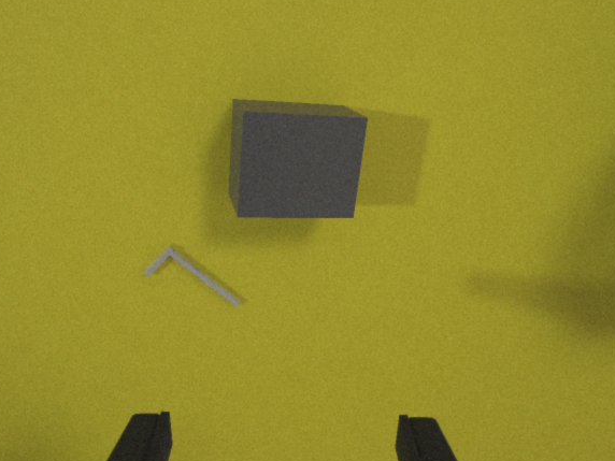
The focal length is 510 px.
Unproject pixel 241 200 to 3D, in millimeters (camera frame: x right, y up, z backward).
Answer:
(-20, 9, -155)

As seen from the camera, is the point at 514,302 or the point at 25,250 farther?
the point at 514,302

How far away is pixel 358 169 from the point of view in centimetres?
16.1

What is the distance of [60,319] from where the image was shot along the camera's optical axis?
17.9 cm

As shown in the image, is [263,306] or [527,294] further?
[527,294]

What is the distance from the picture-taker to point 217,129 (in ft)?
0.551

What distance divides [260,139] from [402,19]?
0.066 metres

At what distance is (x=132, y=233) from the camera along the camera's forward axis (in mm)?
174

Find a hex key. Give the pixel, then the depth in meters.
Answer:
(191, 269), 0.182 meters

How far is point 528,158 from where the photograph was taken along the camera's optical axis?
20.4cm

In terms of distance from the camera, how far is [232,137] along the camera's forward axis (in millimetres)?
166

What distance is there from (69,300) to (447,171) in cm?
14.6

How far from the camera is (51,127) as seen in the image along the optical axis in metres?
0.154

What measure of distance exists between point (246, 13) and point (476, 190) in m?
0.110

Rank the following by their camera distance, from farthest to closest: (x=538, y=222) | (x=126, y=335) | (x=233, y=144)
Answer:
(x=538, y=222) > (x=126, y=335) > (x=233, y=144)

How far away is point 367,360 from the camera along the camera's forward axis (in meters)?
0.223

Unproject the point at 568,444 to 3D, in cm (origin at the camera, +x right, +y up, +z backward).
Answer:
(14.2, -11.6, -28.3)

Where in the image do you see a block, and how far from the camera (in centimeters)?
(295,159), 15.5 centimeters

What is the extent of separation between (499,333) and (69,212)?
0.189 metres
